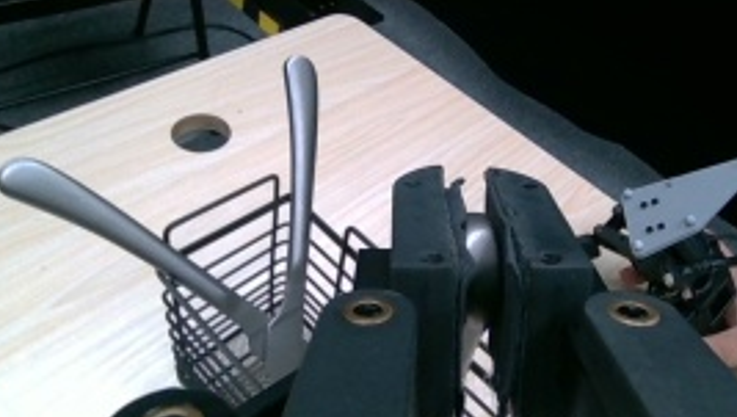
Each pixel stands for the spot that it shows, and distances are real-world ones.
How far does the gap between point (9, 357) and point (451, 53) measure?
1.360m

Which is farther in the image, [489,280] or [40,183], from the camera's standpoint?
[40,183]

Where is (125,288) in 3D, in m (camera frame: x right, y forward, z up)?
(-0.163, 0.421, -0.054)

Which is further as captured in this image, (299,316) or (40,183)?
(299,316)

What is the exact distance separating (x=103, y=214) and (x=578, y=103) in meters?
1.250

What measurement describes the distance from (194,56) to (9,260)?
918 mm

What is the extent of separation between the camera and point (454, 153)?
55.3cm

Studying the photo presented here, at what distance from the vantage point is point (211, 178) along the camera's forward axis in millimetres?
497

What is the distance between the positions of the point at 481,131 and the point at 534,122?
0.899 metres

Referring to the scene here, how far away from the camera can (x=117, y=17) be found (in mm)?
1672

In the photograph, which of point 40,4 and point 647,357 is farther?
point 40,4

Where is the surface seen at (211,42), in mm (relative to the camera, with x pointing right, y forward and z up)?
(-423, 1655, 452)

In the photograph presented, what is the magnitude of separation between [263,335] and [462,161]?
301 mm

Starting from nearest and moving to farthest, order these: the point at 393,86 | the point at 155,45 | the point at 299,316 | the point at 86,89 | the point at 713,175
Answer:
the point at 299,316 < the point at 713,175 < the point at 393,86 < the point at 86,89 < the point at 155,45

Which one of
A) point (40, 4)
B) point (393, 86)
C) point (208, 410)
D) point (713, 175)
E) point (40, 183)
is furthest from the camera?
point (40, 4)

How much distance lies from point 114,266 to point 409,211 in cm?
38.4

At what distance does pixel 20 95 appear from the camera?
1.434 metres

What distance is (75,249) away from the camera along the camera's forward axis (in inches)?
17.15

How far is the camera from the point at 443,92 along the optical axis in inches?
24.15

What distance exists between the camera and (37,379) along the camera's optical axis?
1.225 ft

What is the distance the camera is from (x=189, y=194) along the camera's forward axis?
0.482m

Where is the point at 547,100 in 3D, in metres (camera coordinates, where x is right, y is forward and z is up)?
(0.432, 1.400, 0.258)

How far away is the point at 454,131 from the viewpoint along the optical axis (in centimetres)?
57.5
